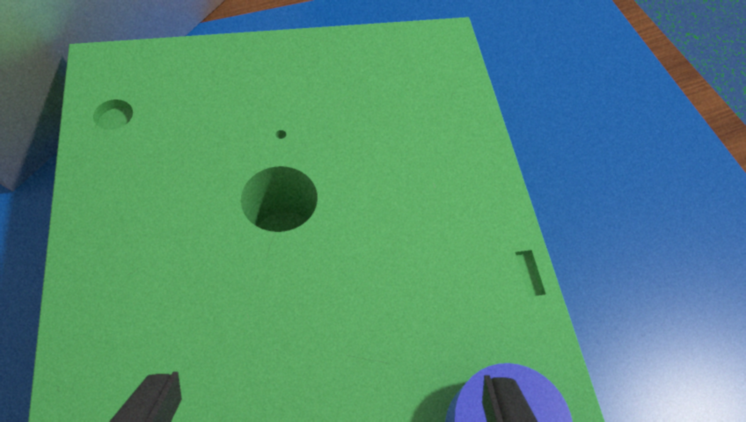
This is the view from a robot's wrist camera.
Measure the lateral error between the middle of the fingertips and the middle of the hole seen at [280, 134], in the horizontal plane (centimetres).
12
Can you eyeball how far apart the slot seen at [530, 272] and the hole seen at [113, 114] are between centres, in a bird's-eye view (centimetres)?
18
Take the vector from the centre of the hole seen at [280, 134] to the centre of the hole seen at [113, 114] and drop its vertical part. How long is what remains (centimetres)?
7
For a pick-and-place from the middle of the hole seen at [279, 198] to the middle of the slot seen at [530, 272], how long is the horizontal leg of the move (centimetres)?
10
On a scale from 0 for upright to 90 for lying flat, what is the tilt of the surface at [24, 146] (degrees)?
0
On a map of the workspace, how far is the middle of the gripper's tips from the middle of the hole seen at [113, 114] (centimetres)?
16
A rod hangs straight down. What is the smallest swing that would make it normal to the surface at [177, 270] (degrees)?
0
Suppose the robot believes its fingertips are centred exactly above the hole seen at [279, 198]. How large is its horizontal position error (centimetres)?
9
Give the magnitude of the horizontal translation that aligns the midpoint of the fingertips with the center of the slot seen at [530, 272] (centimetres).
9
